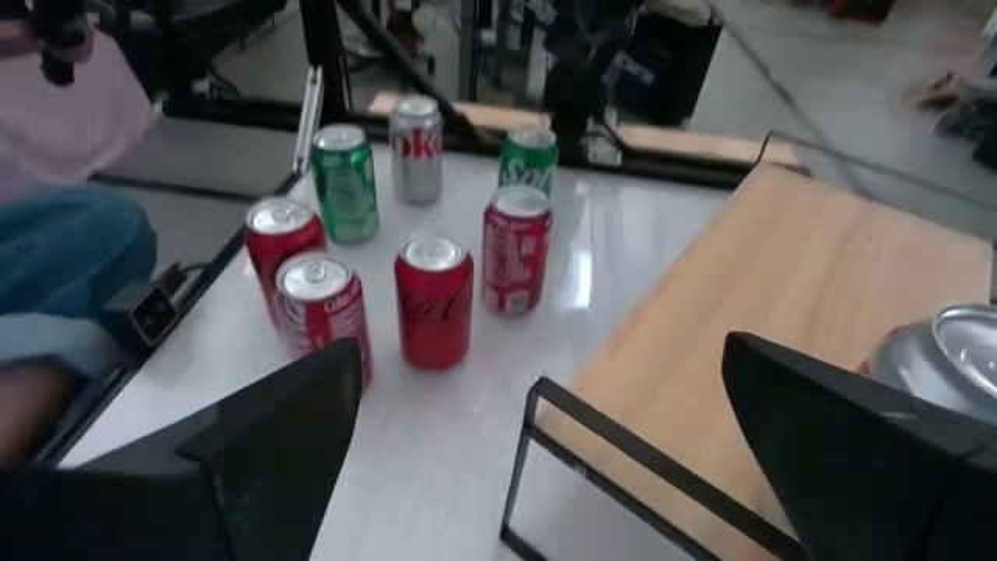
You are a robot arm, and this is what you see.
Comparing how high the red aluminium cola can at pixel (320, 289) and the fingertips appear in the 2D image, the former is higher.
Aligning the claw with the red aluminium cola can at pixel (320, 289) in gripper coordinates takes 13.8 cm left and 7.6 cm down.
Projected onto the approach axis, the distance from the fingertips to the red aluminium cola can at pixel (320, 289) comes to 23.7 cm.
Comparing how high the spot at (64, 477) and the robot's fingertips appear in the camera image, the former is lower.
